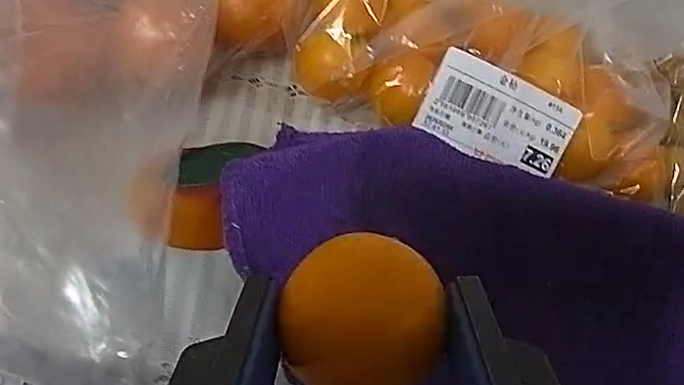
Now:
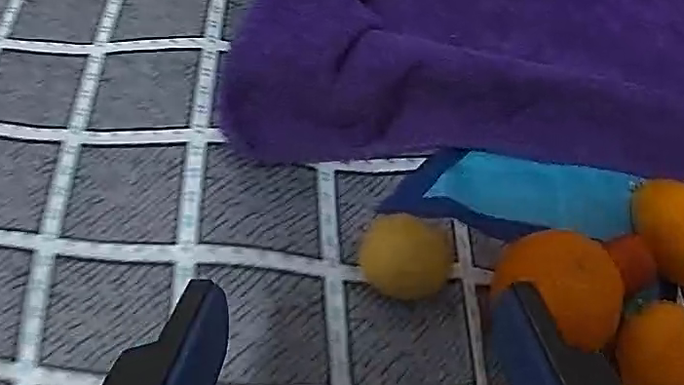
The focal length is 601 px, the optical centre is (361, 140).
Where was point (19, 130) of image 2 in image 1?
out of view
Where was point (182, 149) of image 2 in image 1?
out of view
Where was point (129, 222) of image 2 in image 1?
out of view
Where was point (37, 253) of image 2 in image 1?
out of view
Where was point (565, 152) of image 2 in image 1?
out of view
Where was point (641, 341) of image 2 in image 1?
out of view
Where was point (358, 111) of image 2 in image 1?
out of view
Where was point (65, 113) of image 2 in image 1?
out of view
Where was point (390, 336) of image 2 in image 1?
out of view
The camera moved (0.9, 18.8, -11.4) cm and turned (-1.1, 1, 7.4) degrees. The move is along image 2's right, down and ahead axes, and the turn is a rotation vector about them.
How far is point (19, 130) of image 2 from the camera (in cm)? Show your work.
Same point in image 1: out of view, so can't triangulate
Depth by eye ≈ 17.4 cm
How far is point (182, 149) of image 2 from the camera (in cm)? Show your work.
Same point in image 1: out of view, so can't triangulate
Depth by eye ≈ 17.9 cm
